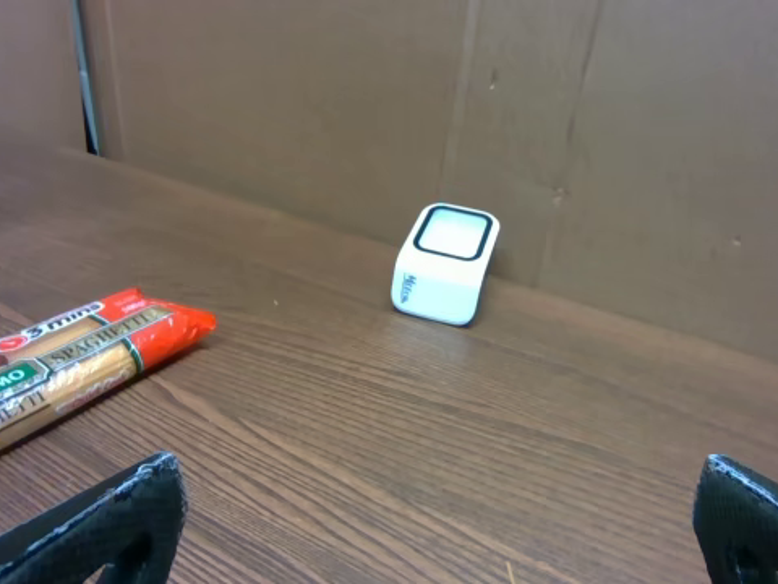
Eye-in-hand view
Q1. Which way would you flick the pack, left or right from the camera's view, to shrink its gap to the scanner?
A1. right

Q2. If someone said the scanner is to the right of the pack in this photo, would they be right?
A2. yes

